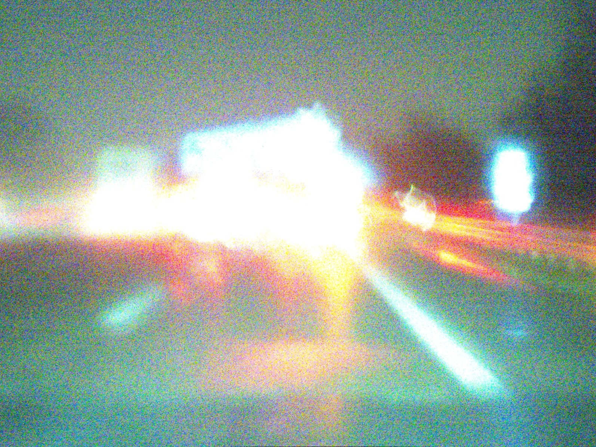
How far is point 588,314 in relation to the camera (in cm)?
3841

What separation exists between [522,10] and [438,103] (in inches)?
147

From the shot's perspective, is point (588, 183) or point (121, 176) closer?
point (588, 183)

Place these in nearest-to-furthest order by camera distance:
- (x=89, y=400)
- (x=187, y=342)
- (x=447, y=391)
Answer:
1. (x=89, y=400)
2. (x=447, y=391)
3. (x=187, y=342)

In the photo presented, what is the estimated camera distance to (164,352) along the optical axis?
12810mm

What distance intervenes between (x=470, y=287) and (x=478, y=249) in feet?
3.87

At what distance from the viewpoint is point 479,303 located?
39.0 m

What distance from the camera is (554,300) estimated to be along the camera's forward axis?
127 feet

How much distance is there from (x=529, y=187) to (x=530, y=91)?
292 centimetres

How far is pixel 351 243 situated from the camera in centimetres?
3425

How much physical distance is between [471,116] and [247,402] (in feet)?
99.8

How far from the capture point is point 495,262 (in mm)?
39048

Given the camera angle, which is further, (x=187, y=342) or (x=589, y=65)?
(x=589, y=65)

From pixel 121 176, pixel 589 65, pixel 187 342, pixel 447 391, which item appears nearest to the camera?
pixel 447 391

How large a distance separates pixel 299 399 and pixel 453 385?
140cm

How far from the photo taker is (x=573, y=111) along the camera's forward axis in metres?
38.5

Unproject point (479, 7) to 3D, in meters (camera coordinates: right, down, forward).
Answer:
(5.49, -6.49, 38.53)

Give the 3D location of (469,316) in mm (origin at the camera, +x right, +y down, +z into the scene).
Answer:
(5272, 2828, 39130)

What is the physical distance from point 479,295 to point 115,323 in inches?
955

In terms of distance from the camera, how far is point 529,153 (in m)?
38.9

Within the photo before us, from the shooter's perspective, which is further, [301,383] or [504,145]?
[504,145]

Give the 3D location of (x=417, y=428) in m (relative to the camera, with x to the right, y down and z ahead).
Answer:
(0.81, 1.39, 8.67)

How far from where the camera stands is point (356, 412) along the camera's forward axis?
9.22 meters
